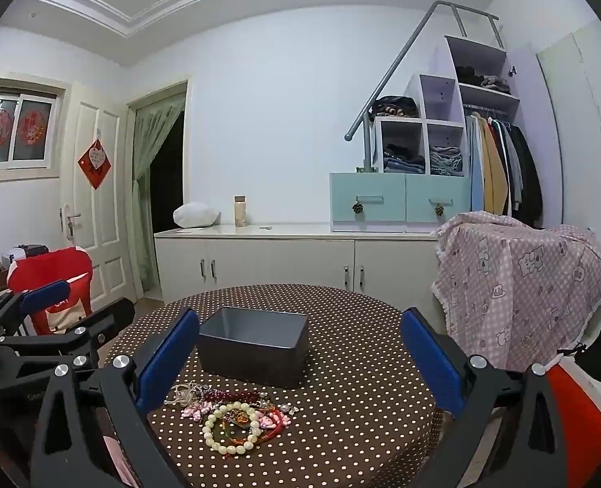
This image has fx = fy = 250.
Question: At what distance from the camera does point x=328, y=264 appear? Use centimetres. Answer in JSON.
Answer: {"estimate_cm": 114.8}

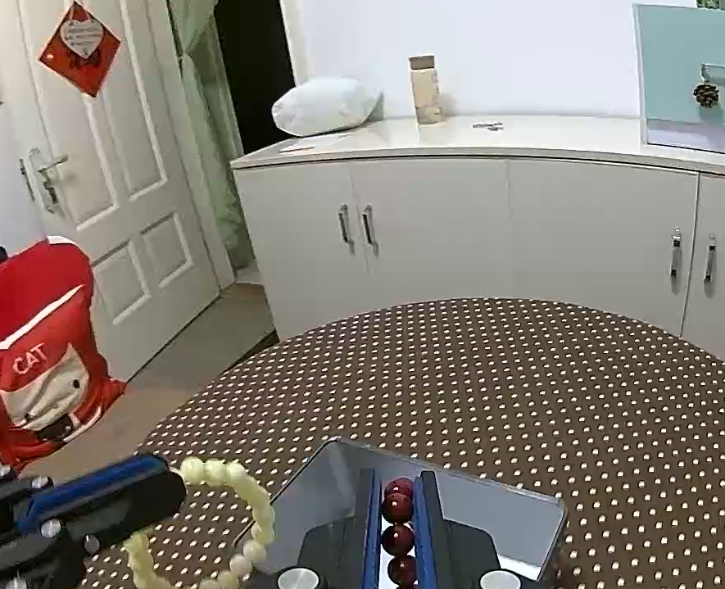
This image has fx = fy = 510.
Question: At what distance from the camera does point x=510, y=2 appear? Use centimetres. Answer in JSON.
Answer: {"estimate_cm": 117.4}

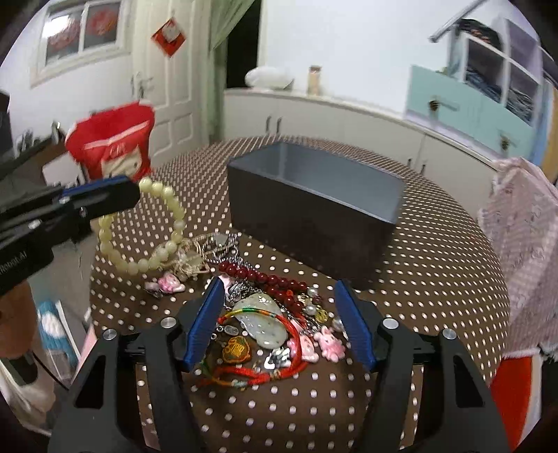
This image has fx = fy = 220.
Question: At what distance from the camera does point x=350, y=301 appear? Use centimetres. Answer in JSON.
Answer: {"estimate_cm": 9.2}

